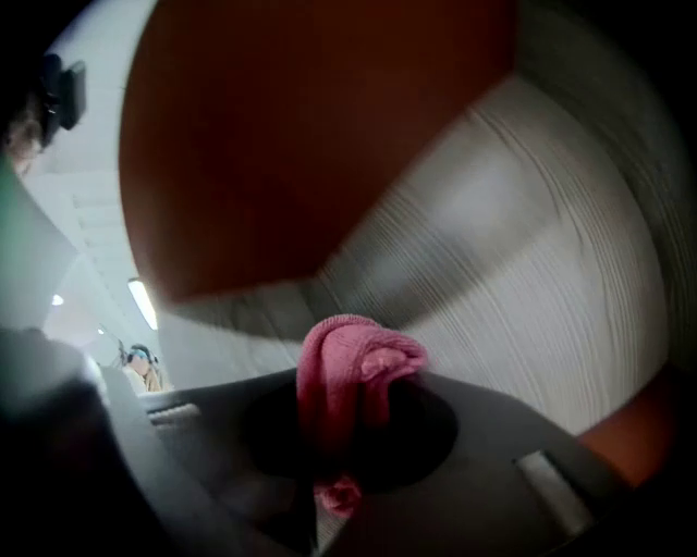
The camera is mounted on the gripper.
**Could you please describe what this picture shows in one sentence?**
This is a wide-angle close-up of a pink cloth at a dark grey gripper, with a large reddish-brown shape and a pale ribbed surface behind it and a bright room with a person in the background at the left.

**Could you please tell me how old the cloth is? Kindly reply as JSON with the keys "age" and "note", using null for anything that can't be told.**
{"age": null, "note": "The age of the cloth can't be told from the photo."}

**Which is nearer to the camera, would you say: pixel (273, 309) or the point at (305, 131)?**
The point at (305, 131).

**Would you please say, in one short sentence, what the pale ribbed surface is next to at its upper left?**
It is next to a large, smooth reddish-brown shape.

